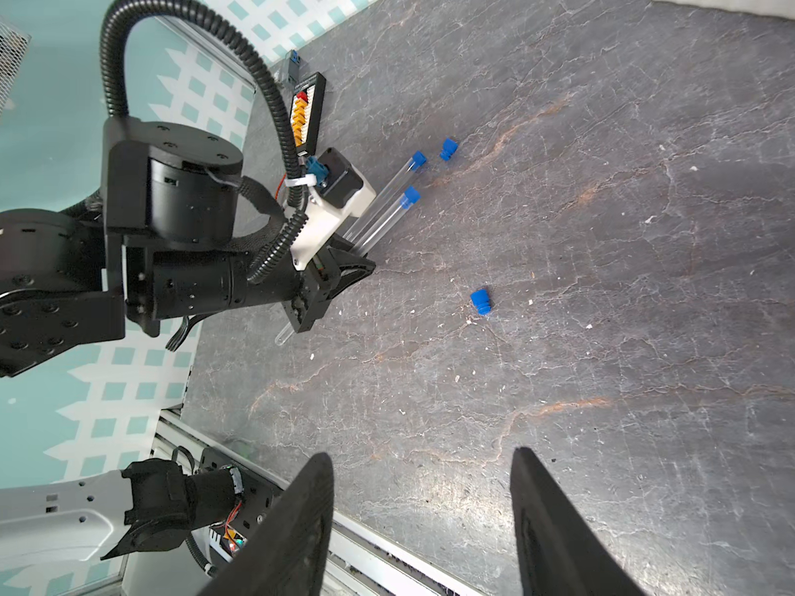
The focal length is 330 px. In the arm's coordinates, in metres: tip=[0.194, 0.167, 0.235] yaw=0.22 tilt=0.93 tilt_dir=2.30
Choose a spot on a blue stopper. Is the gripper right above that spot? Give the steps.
Blue stopper: pixel (480, 296)
Where the gripper would land: (570, 431)
Gap right in the image ~ -0.068 m
Gap up in the image ~ 0.116 m
Image right, in the arm's axes = (cos(yaw), sin(yaw)) = (cos(0.22), sin(0.22)) = (0.976, 0.218)
Image up, in the arm's axes = (-sin(yaw), cos(yaw)) = (-0.218, 0.976)
Move = gap right * image right + gap up * image up = -0.068 * (0.976, 0.218) + 0.116 * (-0.218, 0.976) = (-0.092, 0.098) m
Target = tip + move = (0.194, 0.167) + (-0.092, 0.098) = (0.102, 0.265) m
Length of the move = sqrt((-0.092)**2 + 0.098**2) = 0.134 m
Lined up (within 0.02 m)? 0.134 >= 0.02, so no
